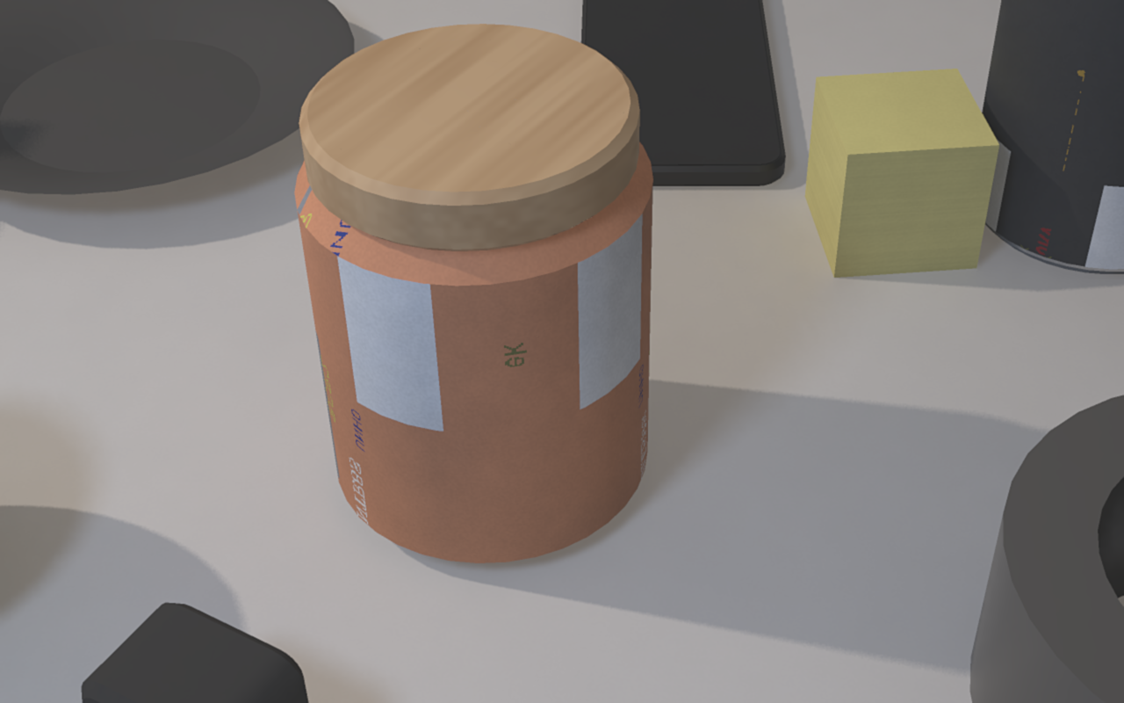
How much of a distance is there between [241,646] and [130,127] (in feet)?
0.906

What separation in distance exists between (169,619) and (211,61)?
0.305 m

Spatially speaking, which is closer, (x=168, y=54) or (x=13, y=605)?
(x=13, y=605)

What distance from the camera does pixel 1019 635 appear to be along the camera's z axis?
1.052ft

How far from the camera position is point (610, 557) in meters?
0.394

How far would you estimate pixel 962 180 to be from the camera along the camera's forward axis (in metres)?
0.462

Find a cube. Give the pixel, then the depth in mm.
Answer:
[899, 172], 458 mm

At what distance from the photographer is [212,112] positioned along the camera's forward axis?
0.555 metres

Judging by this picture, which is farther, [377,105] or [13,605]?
[13,605]

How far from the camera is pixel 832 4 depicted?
615 mm

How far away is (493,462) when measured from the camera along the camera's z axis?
36.4 cm

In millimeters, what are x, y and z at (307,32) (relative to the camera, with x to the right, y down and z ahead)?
(-92, -116, 576)

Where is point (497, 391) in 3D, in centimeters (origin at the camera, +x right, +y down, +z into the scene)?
(-1.4, 0.9, 35.0)

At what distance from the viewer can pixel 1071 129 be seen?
450 millimetres

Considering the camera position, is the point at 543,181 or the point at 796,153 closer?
the point at 543,181

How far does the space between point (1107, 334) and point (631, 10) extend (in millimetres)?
228

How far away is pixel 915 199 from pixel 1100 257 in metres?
0.059

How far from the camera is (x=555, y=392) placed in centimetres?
35.6
